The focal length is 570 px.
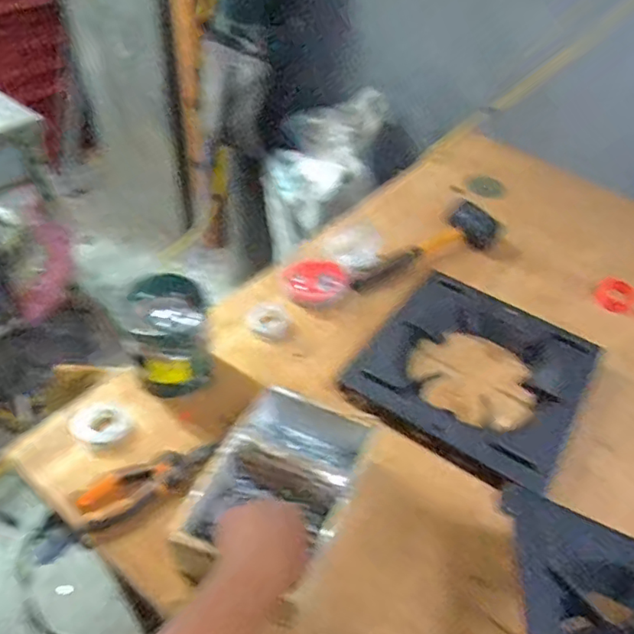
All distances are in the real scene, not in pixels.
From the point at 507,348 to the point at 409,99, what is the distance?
89.6 cm

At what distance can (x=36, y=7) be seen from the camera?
7.112 ft

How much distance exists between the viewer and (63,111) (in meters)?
2.446

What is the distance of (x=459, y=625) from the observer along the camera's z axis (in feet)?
1.965

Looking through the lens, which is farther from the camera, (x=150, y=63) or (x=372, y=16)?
(x=150, y=63)

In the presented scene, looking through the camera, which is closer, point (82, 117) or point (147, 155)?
point (147, 155)

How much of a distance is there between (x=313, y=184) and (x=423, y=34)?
456mm

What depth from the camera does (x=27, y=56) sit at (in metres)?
2.289

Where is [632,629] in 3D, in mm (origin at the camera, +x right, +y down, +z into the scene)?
(323, 318, 566)

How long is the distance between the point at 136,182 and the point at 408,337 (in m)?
1.687

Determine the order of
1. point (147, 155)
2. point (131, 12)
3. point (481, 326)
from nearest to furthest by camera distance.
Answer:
point (481, 326) → point (131, 12) → point (147, 155)

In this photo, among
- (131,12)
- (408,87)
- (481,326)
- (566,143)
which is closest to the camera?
(481,326)

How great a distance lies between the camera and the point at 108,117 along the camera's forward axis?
212.0 centimetres

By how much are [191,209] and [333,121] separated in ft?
2.813

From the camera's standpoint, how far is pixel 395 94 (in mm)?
1516

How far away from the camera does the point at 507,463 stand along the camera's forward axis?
70.1 centimetres

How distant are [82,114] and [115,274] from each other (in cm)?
83.3

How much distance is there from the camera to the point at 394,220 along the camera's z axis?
46.42 inches

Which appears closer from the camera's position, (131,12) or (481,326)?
(481,326)

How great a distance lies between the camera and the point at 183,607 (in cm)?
59.8

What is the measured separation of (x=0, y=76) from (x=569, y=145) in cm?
217.6

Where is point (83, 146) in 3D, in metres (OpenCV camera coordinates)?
(-1.012, -0.747, 2.527)

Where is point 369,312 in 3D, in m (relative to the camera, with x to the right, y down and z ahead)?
(0.089, -0.008, 0.938)
